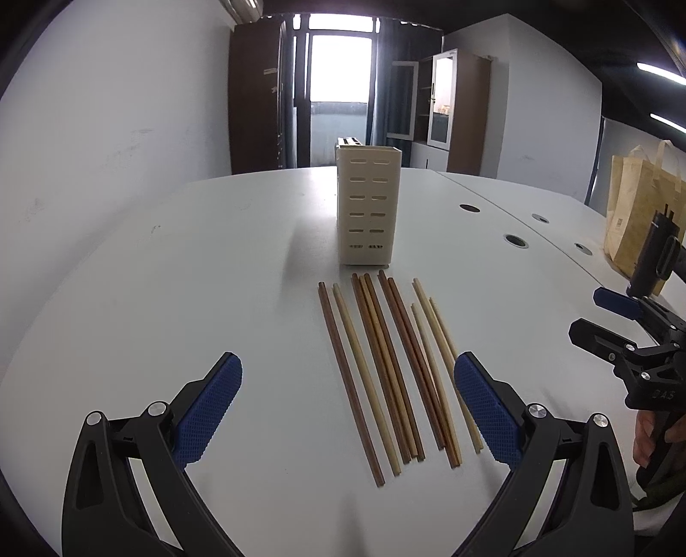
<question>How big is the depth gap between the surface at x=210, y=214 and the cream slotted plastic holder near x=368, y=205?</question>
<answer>0.204 m</answer>
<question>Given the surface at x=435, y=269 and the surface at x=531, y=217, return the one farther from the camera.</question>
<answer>the surface at x=531, y=217</answer>
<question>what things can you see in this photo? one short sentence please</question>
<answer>there's a row of thin wooden sticks, a cream slotted holder, a paper bag, some cabinets, a bright window with dark curtains, and black grippers with blue pads.</answer>
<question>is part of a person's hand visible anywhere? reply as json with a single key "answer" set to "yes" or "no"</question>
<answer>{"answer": "yes"}</answer>
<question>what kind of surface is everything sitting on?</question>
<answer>a big white table</answer>
